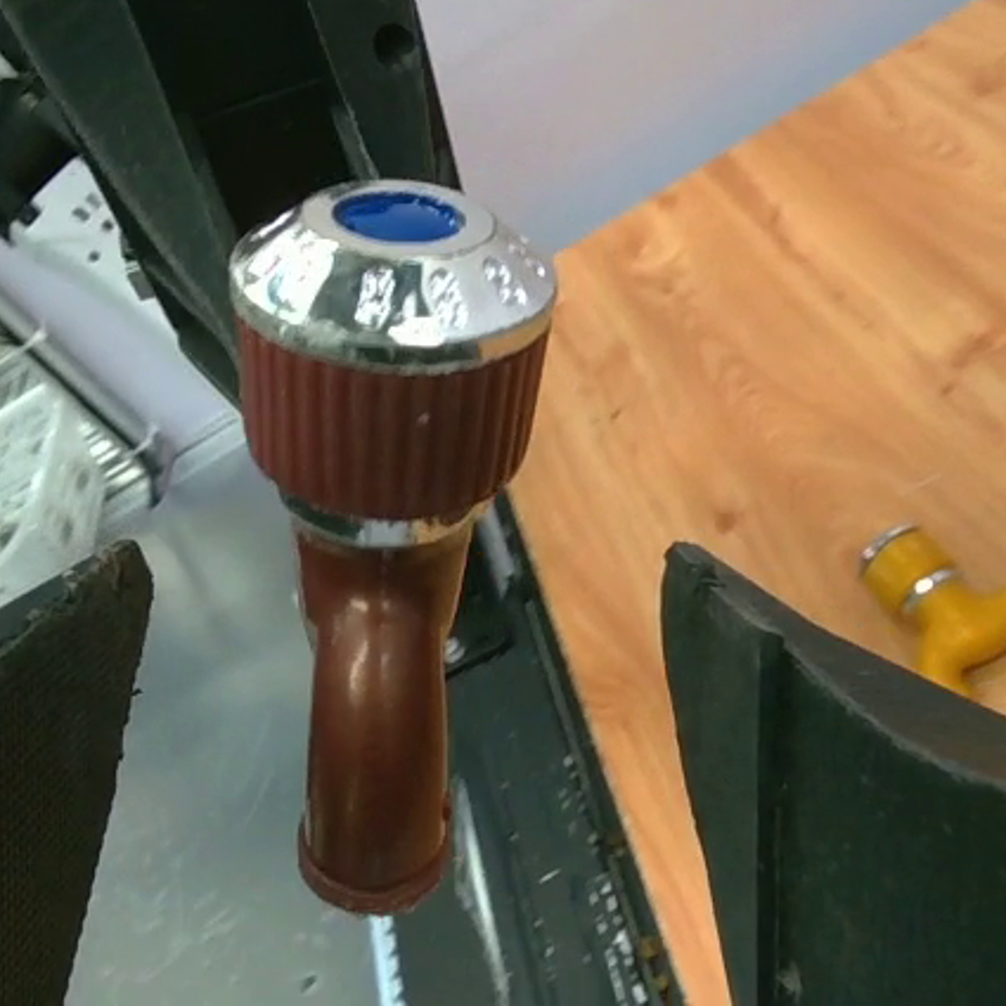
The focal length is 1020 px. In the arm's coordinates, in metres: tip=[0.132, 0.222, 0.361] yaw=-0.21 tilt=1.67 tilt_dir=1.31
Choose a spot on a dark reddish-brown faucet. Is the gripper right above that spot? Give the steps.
Dark reddish-brown faucet: at (394, 289)
Spot straight below the gripper: below the image
Offset right in the image ≈ 0.027 m
Offset up in the image ≈ -0.008 m, ignoring height (the point only appears above the landing spot because of the viewpoint)
Image right, in the arm's axes = (cos(yaw), sin(yaw)) = (cos(-0.21), sin(-0.21)) = (0.978, -0.208)
Image up, in the arm's axes = (-sin(yaw), cos(yaw)) = (0.208, 0.978)
Move = offset right × image right + offset up × image up = 0.027 × (0.978, -0.208) + (-0.008) × (0.208, 0.978) = (0.025, -0.013) m
New position = tip + move = (0.132, 0.222) + (0.025, -0.013) = (0.157, 0.209) m
Distance to move = √(0.025² + (-0.013)²) = 0.028 m
Lined up (within 0.02 m)? 0.028 ≥ 0.02, so no
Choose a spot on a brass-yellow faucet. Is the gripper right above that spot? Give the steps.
Brass-yellow faucet: at (971, 621)
Spot straight below the gripper: below the image
Offset right in the image ≈ 0.083 m
Offset up in the image ≈ 0.175 m
Image right, in the arm's axes = (cos(yaw), sin(yaw)) = (cos(-0.21), sin(-0.21)) = (0.978, -0.208)
Image up, in the arm's axes = (-sin(yaw), cos(yaw)) = (0.208, 0.978)
Move = offset right × image right + offset up × image up = 0.083 × (0.978, -0.208) + 0.175 × (0.208, 0.978) = (0.118, 0.154) m
New position = tip + move = (0.132, 0.222) + (0.118, 0.154) = (0.250, 0.376) m
Distance to move = √(0.118² + 0.154²) = 0.194 m
Lined up (within 0.02 m)? 0.194 ≥ 0.02, so no
